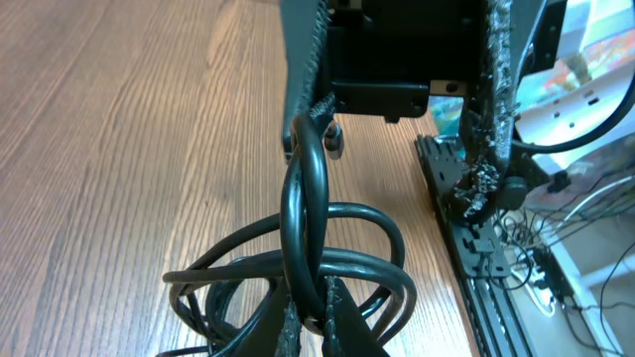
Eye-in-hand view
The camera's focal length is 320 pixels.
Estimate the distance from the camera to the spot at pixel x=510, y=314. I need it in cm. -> 39.3
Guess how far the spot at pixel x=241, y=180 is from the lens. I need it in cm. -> 45.3
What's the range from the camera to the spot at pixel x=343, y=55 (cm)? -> 16.6
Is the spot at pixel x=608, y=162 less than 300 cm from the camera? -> yes
